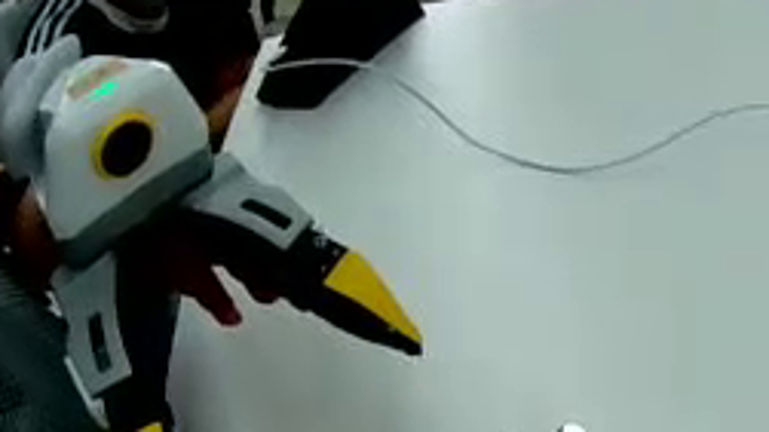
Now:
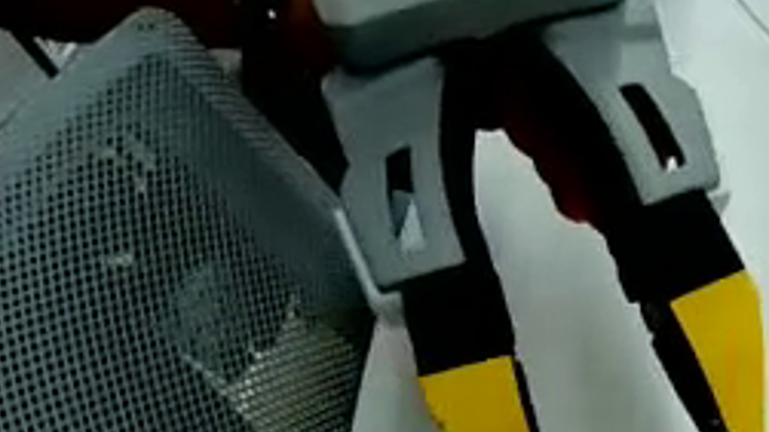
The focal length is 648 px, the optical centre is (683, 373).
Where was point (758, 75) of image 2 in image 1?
[448, 170]
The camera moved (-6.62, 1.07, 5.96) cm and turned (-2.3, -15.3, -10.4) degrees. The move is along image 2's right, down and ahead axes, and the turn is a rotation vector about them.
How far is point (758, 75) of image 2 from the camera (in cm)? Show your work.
In image 1: (448, 170)
Lens distortion: too large to triangulate
Estimated depth ≈ 36.8 cm
